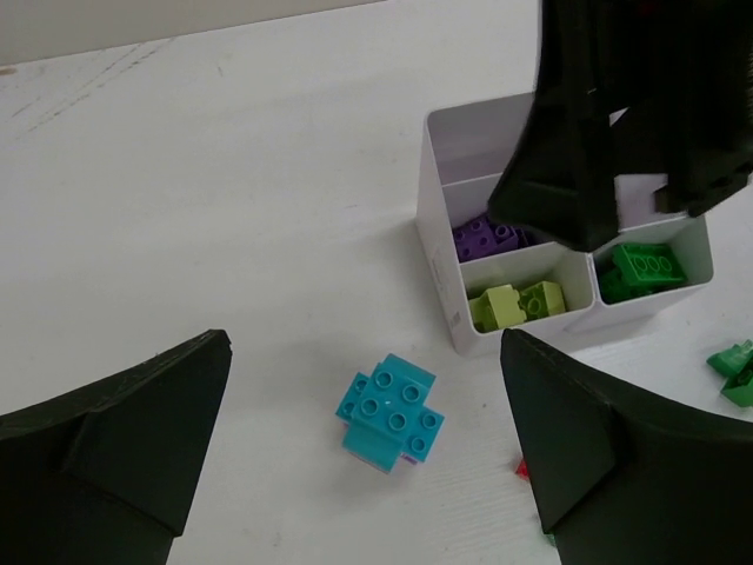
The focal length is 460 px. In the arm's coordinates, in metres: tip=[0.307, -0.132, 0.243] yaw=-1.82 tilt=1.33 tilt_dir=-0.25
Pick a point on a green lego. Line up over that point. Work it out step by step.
Green lego: pixel (542, 300)
Where the gripper would land: (369, 401)
Error right in the image: about 0.133 m
Error up in the image: about 0.094 m
Image right, in the arm's axes = (cos(yaw), sin(yaw)) = (cos(-1.82), sin(-1.82)) = (-0.247, -0.969)
Image up, in the arm's axes = (-sin(yaw), cos(yaw)) = (0.969, -0.247)
Move = error right * image right + error up * image up = 0.133 * (-0.247, -0.969) + 0.094 * (0.969, -0.247) = (0.058, -0.152) m
Goal = tip + move = (0.307, -0.132) + (0.058, -0.152) = (0.365, -0.284) m
Length of the move = sqrt(0.058^2 + (-0.152)^2) = 0.163 m
Lined up before moving (within 0.02 m)? 0.163 >= 0.02, so no
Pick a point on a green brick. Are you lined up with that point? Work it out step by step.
Green brick: pixel (647, 265)
Where the gripper would land: (369, 401)
Error right in the image: about 0.210 m
Error up in the image: about 0.113 m
Image right, in the arm's axes = (cos(yaw), sin(yaw)) = (cos(-1.82), sin(-1.82)) = (-0.247, -0.969)
Image up, in the arm's axes = (-sin(yaw), cos(yaw)) = (0.969, -0.247)
Move = error right * image right + error up * image up = 0.210 * (-0.247, -0.969) + 0.113 * (0.969, -0.247) = (0.058, -0.231) m
Goal = tip + move = (0.307, -0.132) + (0.058, -0.231) = (0.365, -0.363) m
Length of the move = sqrt(0.058^2 + (-0.231)^2) = 0.238 m
Lined up (within 0.02 m)? 0.238 >= 0.02, so no
